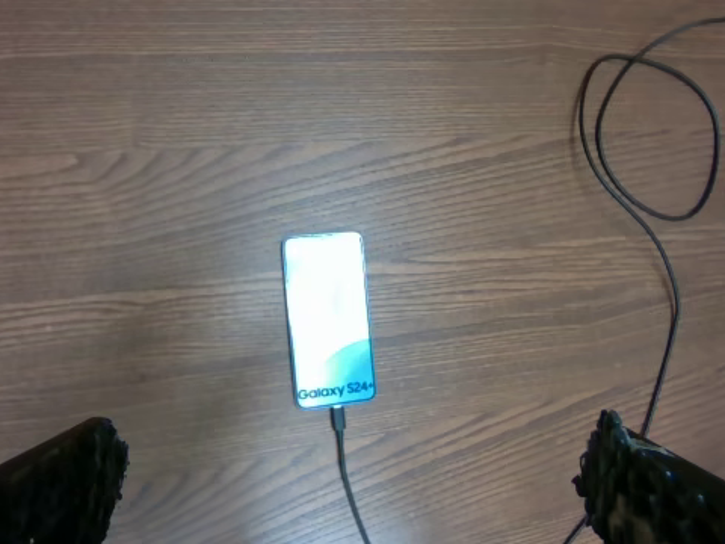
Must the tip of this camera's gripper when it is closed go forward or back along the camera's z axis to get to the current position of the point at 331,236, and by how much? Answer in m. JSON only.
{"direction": "forward", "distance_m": 0.364}

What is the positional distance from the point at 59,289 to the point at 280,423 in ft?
0.72

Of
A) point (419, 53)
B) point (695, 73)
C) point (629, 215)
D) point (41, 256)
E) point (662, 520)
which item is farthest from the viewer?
point (695, 73)

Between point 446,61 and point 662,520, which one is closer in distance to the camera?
point 662,520

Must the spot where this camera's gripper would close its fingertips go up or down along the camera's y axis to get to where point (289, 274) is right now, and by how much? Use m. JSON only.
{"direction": "up", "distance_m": 0.032}

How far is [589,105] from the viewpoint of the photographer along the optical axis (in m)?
0.55

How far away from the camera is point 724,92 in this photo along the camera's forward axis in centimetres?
60.2

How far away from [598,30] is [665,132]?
0.465 feet

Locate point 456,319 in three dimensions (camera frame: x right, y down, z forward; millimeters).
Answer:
(94, 48, 493)

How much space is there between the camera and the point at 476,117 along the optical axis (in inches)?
20.29

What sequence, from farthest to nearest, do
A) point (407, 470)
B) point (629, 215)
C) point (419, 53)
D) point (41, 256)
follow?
1. point (629, 215)
2. point (419, 53)
3. point (407, 470)
4. point (41, 256)

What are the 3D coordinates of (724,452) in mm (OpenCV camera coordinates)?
(418, 209, 562)

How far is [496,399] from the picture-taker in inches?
19.56

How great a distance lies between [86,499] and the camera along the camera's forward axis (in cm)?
8.5

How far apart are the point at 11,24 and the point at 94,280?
9.01 inches

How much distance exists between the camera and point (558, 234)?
528 mm

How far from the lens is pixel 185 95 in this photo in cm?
44.4

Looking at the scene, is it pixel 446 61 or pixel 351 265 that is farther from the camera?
pixel 446 61

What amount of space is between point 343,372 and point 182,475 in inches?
6.47

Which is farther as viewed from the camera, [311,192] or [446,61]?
[446,61]

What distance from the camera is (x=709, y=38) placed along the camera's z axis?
23.75 inches

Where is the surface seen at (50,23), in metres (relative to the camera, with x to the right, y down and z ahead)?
(-0.270, -0.215, 0.421)

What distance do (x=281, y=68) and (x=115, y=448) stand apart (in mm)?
438

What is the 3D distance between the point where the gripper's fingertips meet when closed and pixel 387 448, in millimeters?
395

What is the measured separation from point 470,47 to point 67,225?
42.9 centimetres

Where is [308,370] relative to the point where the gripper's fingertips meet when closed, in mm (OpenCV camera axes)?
(-47, 56, 350)

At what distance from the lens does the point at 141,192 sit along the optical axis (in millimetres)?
429
